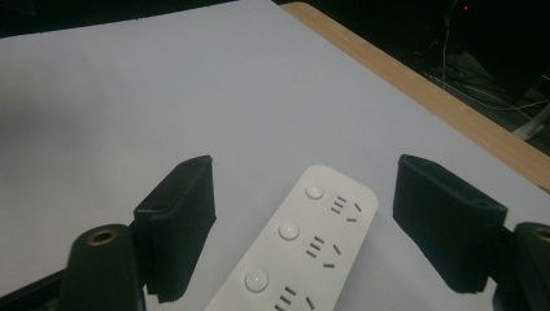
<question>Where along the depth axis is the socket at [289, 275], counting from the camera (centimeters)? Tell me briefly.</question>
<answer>The socket at [289, 275] lies at roughly 18.8 centimeters from the camera.</answer>
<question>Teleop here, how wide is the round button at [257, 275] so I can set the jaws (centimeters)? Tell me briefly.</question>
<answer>The round button at [257, 275] is approximately 1.4 centimeters in width.</answer>
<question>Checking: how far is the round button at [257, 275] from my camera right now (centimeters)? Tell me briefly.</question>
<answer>The round button at [257, 275] is at a depth of 18.5 centimeters.</answer>
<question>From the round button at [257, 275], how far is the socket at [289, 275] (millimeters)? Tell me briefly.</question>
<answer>Going straight from the round button at [257, 275] to the socket at [289, 275] covers 22 millimeters.</answer>
